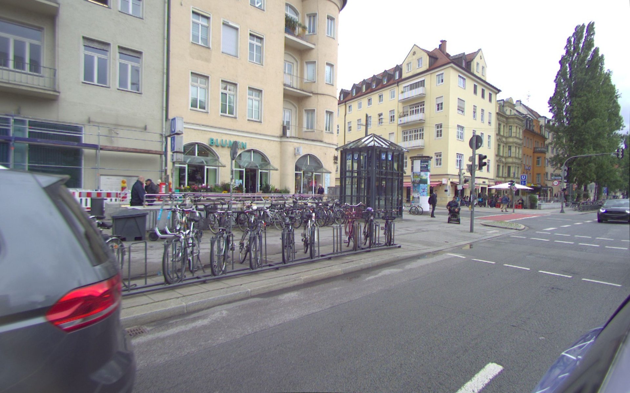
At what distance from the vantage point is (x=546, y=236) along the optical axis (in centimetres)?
1228

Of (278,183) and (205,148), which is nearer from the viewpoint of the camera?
(205,148)

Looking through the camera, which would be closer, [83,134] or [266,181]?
[83,134]

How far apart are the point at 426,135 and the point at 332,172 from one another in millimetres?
23455

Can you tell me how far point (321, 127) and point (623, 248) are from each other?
64.6 feet

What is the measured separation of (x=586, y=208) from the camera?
36196mm

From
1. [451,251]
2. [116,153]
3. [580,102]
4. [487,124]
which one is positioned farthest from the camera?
[580,102]

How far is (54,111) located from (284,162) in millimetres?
13433

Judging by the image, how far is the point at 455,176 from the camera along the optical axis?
42464 mm

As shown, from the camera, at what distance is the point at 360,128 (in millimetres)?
57252

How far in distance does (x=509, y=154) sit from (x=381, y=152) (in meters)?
50.2

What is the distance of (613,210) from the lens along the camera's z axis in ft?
66.0

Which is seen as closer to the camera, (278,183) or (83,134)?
(83,134)

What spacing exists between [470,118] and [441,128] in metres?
4.59

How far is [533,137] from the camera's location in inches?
2547

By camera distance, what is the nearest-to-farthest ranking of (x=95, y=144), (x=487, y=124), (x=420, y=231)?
(x=420, y=231)
(x=95, y=144)
(x=487, y=124)

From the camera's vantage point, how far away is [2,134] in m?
14.2

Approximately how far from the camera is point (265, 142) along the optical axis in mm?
23251

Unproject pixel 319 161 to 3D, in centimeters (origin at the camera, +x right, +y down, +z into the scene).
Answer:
(69, -236, 2582)

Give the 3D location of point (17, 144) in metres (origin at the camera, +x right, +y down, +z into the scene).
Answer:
(-13.14, -2.08, 14.58)

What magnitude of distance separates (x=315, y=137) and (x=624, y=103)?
8317 cm

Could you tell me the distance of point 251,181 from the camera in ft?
84.4

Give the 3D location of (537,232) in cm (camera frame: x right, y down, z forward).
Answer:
(952, 160, 1366)
